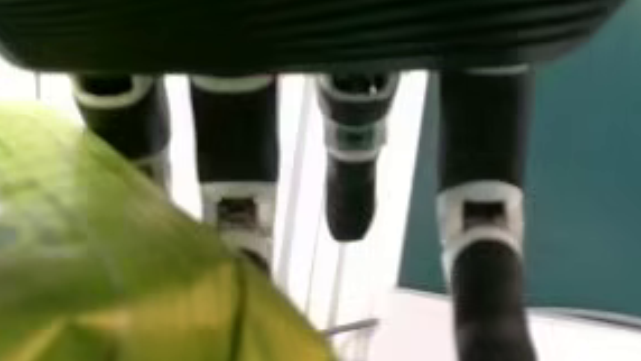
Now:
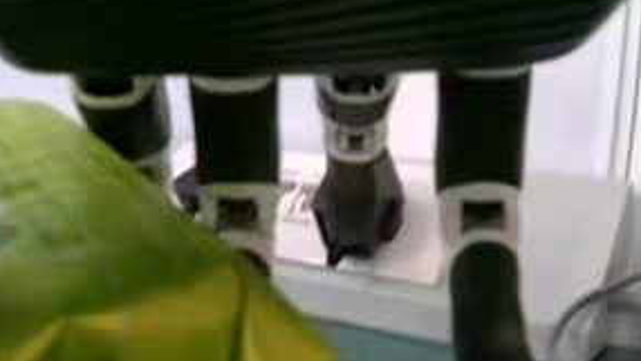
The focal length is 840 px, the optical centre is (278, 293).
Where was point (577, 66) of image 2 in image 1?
hidden
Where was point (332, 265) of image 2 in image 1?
hidden
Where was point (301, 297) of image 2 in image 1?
out of view
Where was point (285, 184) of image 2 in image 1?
out of view
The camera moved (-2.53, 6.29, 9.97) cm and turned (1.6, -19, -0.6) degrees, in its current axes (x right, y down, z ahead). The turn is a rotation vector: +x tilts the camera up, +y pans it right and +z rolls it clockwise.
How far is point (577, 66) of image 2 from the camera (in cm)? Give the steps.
In image 1: hidden, so can't triangulate
Depth by eye ≈ 48.7 cm
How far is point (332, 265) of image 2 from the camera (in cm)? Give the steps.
In image 1: hidden, so can't triangulate
Depth by eye ≈ 47.0 cm
